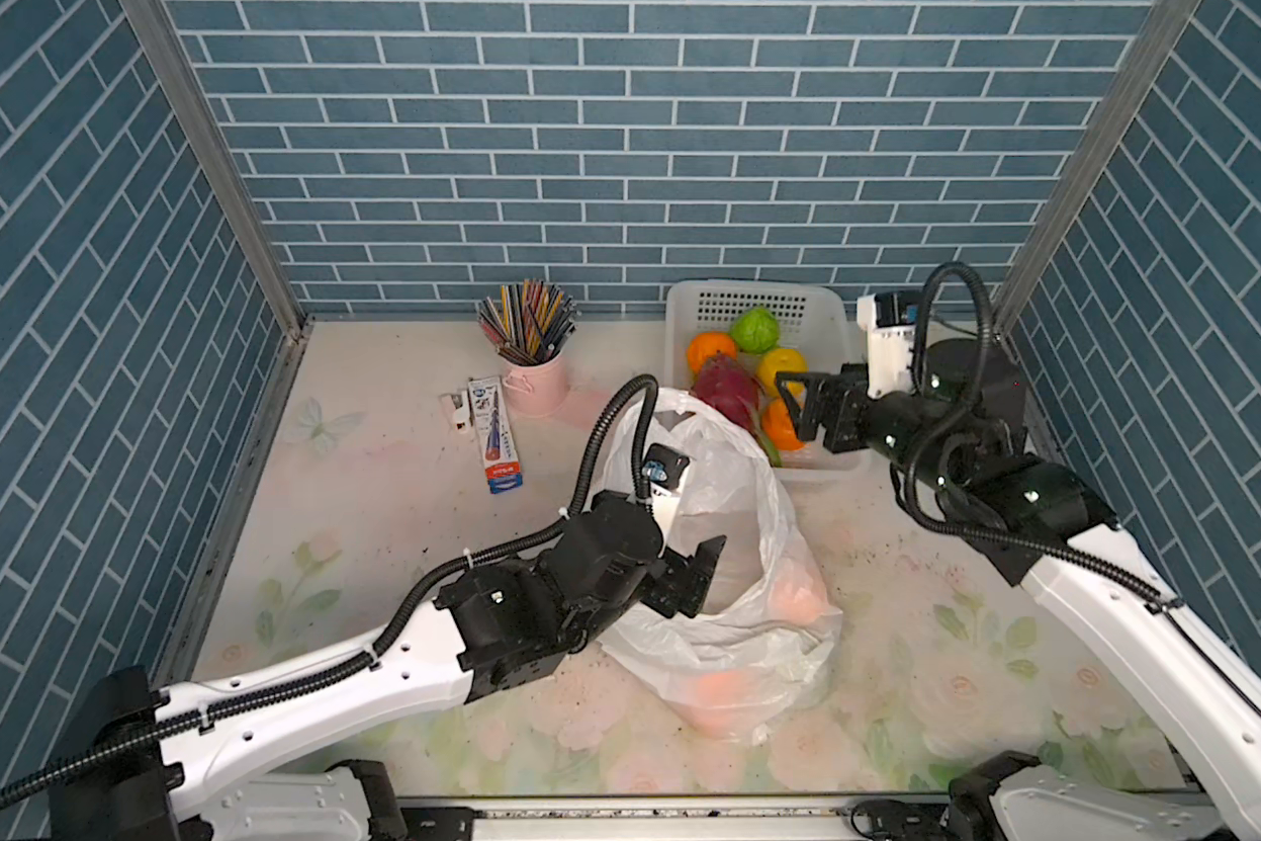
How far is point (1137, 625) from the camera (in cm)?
46.2
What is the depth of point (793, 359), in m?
1.080
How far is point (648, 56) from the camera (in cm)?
92.8
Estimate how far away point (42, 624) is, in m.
0.726
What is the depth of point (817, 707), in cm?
83.0
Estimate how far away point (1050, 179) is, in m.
1.078
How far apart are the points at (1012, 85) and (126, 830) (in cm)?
113.7
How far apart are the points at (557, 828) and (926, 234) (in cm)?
95.4
